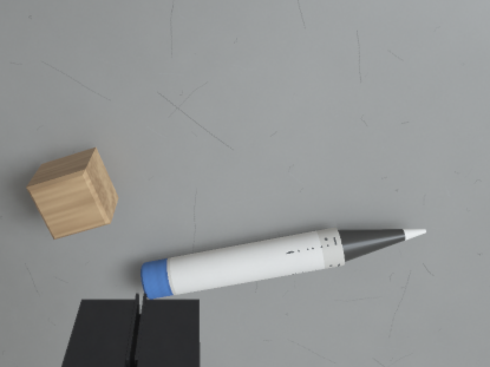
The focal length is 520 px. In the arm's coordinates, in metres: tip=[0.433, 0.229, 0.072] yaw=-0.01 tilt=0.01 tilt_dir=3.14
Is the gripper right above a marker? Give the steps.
Marker: at (265, 260)
Going straight down, the gripper lands at: (171, 128)
Offset right in the picture ~ 0.036 m
Offset up in the picture ~ -0.050 m
Picture right, in the arm's axes = (cos(yaw), sin(yaw)) = (cos(-0.01), sin(-0.01)) = (1.000, -0.010)
Picture up, in the arm's axes = (-sin(yaw), cos(yaw)) = (0.010, 1.000)
Move = offset right * picture right + offset up * picture up = 0.036 * (1.000, -0.010) + (-0.050) * (0.010, 1.000) = (0.035, -0.050) m
New position = tip + move = (0.433, 0.229) + (0.035, -0.050) = (0.468, 0.179) m
Length of the move = sqrt(0.035**2 + (-0.050)**2) = 0.061 m
Lined up (within 0.02 m)? 0.061 >= 0.02, so no
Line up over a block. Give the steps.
Block: at (73, 194)
Going straight down, the gripper lands at: (171, 128)
Offset right in the picture ~ -0.034 m
Offset up in the picture ~ -0.016 m
Picture right, in the arm's axes = (cos(yaw), sin(yaw)) = (cos(-0.01), sin(-0.01)) = (1.000, -0.010)
Picture up, in the arm's axes = (-sin(yaw), cos(yaw)) = (0.010, 1.000)
Move = offset right * picture right + offset up * picture up = -0.034 * (1.000, -0.010) + (-0.016) * (0.010, 1.000) = (-0.034, -0.016) m
New position = tip + move = (0.433, 0.229) + (-0.034, -0.016) = (0.399, 0.213) m
Length of the move = sqrt((-0.034)**2 + (-0.016)**2) = 0.038 m
Lined up before moving (within 0.02 m)? 0.038 >= 0.02, so no
